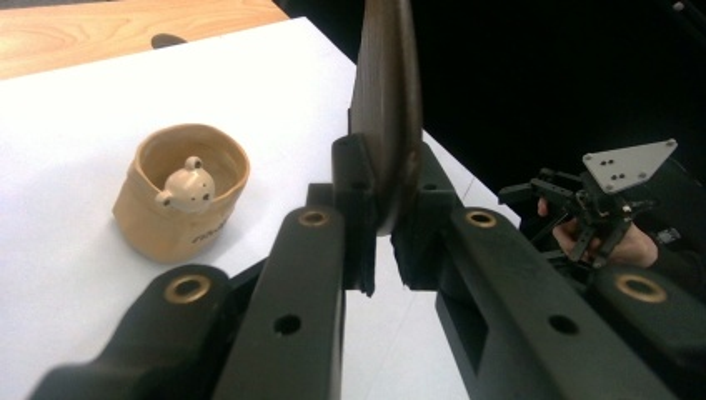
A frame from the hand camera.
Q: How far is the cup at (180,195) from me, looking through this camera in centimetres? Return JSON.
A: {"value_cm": 20.9}
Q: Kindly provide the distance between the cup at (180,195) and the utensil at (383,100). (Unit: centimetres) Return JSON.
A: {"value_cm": 16.8}
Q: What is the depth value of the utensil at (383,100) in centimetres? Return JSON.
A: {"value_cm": 8.0}
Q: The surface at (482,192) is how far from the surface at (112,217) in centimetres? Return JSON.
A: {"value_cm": 50.6}
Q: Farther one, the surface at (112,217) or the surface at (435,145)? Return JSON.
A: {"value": "surface at (435,145)"}
